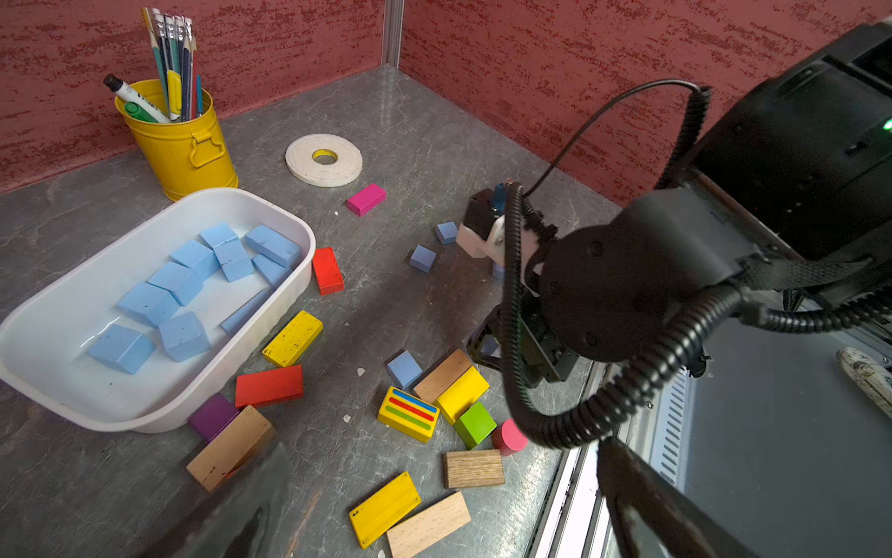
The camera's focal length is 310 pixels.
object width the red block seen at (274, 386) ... 3.2 cm
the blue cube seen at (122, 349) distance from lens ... 29.0 cm
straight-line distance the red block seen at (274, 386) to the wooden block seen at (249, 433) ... 4.7 cm
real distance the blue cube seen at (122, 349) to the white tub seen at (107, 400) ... 4.6 cm
